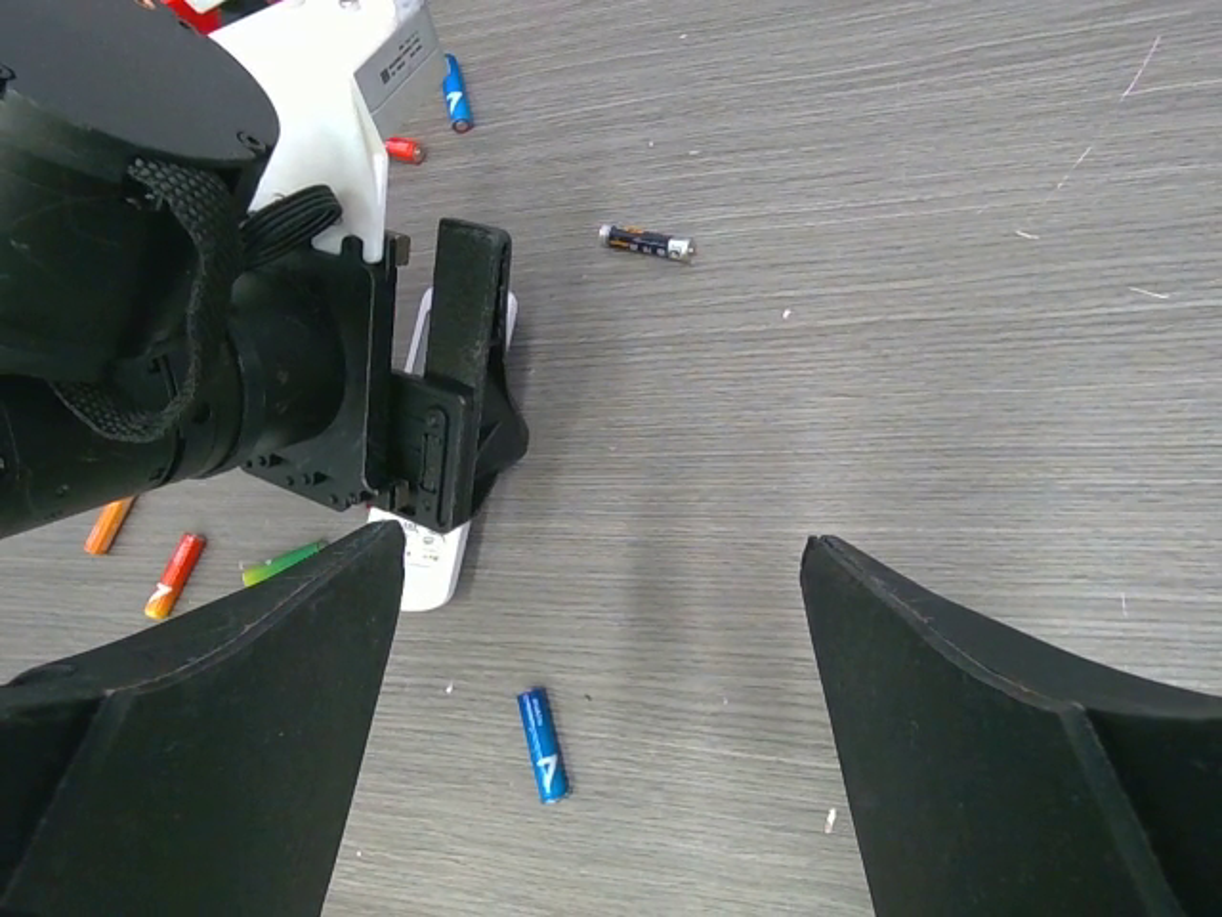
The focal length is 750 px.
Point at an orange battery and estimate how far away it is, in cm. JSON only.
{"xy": [184, 558], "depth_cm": 35.8}
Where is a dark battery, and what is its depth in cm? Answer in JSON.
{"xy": [617, 237], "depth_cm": 32.9}
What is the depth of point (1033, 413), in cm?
27.4
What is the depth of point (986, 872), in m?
0.08
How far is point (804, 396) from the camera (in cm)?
29.9
